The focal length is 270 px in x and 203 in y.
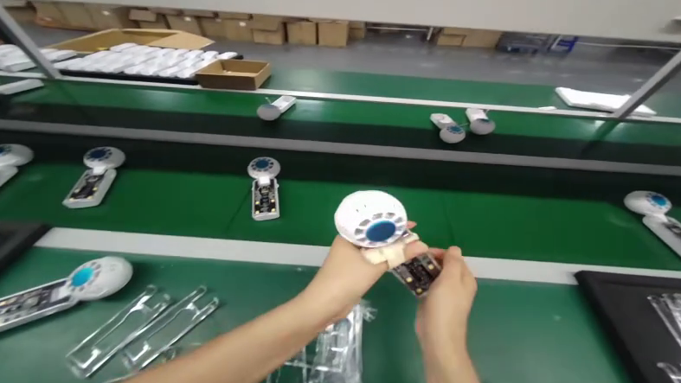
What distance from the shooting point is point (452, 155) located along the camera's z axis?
57.5 cm

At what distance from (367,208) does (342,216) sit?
0.026m

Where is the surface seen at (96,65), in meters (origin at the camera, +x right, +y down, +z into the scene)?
(-0.917, -0.622, 0.937)

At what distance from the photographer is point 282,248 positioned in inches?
21.98

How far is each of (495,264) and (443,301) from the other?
10.43 inches

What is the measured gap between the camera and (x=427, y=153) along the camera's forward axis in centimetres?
58.4

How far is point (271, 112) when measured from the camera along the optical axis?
759mm

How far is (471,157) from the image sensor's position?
57.9 cm

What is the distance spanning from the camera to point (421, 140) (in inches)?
31.98

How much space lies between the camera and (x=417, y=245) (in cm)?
26.2

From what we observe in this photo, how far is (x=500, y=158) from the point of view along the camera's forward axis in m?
0.578

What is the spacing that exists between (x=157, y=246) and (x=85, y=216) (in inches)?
7.51

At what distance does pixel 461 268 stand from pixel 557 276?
0.284 meters

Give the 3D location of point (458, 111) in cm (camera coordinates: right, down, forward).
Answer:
(38.8, -34.1, 81.3)

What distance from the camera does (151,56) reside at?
3.410ft

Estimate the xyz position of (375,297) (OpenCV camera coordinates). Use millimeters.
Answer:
(52, 195, 448)
